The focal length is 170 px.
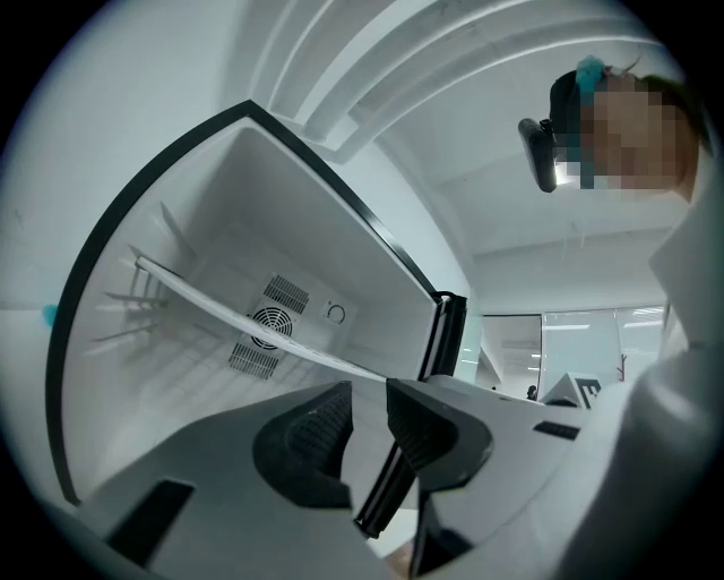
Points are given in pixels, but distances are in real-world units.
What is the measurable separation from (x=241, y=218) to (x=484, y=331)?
343.1cm

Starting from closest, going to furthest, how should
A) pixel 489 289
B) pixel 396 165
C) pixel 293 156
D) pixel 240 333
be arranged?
pixel 293 156, pixel 240 333, pixel 396 165, pixel 489 289

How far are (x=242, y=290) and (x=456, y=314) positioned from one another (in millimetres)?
379

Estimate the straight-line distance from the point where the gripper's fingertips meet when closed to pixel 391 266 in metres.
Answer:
0.157

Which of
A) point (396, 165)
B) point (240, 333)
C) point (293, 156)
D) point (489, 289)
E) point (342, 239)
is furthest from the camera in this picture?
point (489, 289)

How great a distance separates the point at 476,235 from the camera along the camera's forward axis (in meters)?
2.306

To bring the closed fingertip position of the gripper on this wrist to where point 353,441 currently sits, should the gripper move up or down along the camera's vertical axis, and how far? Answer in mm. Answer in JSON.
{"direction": "down", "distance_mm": 208}

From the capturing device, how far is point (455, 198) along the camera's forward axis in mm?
1969

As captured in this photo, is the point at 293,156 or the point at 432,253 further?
the point at 432,253

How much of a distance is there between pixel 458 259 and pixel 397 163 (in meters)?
1.345

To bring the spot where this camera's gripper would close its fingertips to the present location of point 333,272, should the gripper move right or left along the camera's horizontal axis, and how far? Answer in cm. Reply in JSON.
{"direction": "left", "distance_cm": 6.6}

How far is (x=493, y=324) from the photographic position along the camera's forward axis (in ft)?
7.699

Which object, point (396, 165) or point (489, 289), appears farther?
point (489, 289)

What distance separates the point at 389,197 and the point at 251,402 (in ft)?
4.252

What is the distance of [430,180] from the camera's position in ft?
5.881

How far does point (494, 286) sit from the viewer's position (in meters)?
2.291

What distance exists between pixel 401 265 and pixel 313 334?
23.8cm

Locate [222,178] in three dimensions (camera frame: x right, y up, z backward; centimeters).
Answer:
(-15.3, 12.3, -13.1)

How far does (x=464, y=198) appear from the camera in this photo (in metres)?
1.916

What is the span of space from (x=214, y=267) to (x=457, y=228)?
2778mm

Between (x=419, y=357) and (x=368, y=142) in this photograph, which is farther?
(x=368, y=142)

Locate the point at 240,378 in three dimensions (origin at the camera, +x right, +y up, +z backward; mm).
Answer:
(-224, -157, -249)

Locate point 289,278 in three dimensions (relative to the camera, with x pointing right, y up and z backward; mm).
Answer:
(-150, 28, -323)

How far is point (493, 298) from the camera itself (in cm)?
224.5

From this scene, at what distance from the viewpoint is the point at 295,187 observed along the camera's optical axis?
159 millimetres

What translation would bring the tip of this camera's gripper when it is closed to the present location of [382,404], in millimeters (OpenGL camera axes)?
(23, -135, -143)

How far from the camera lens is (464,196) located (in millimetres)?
1880
